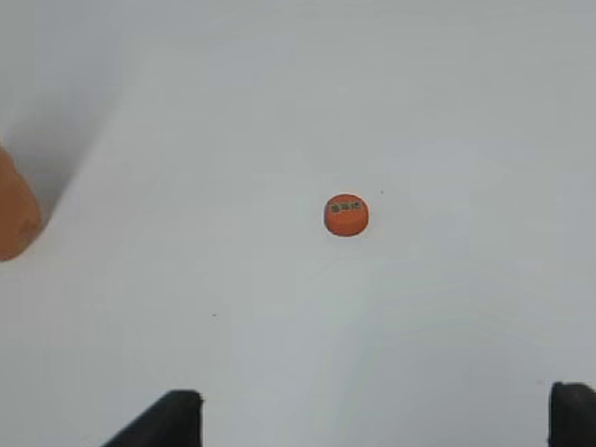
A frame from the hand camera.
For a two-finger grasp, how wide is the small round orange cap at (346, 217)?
roughly 3 cm
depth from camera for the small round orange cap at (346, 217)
roughly 43 cm
